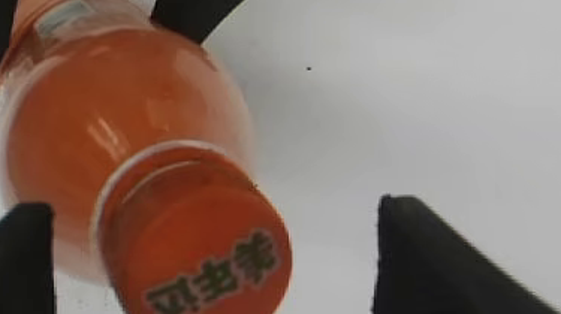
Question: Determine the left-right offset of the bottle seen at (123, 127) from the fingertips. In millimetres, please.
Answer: About 19 millimetres left, I think.

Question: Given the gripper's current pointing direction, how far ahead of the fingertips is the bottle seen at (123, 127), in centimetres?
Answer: 3.5 centimetres ahead.

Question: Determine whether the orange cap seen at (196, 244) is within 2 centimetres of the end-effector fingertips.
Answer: Yes

